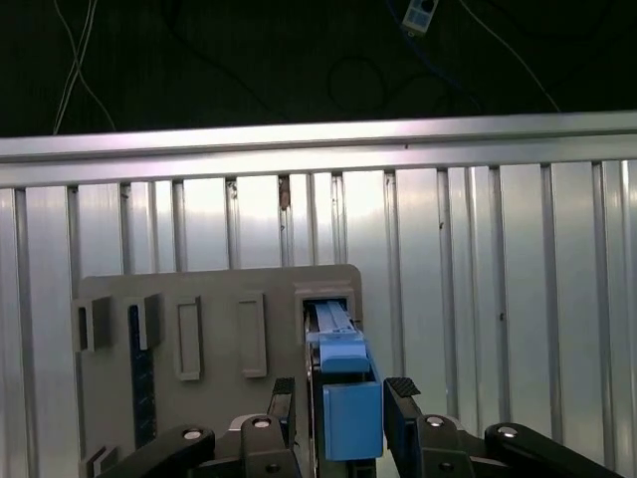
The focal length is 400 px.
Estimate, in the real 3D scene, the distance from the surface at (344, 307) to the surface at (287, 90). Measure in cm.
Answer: 100.9 centimeters
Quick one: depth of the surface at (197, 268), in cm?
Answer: 29.5 centimeters
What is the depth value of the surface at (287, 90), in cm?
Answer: 114.1 centimeters
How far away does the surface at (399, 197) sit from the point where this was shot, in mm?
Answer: 298 millimeters
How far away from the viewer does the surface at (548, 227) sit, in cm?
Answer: 30.0 centimeters
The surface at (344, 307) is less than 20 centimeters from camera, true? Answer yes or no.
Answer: No
